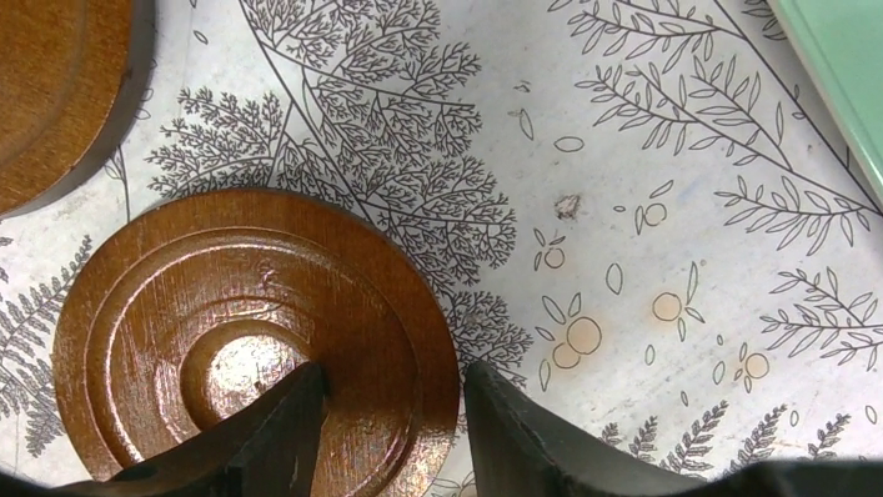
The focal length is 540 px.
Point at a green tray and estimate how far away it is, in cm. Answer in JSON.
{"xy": [856, 36], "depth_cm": 12.7}
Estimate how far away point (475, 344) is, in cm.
15.3
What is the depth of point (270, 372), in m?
0.15
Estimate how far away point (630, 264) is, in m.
0.15
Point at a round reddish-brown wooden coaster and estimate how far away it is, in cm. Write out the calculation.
Location: (245, 284)
Edge pixels: (72, 287), (452, 434)
Span in the image = sqrt((452 - 72)**2 + (434 - 287)**2) = 407 px
Actual span ~ 10.6 cm
Distance = focal length * actual span / span in the image = 540 * 10.6 / 407 = 14.1 cm
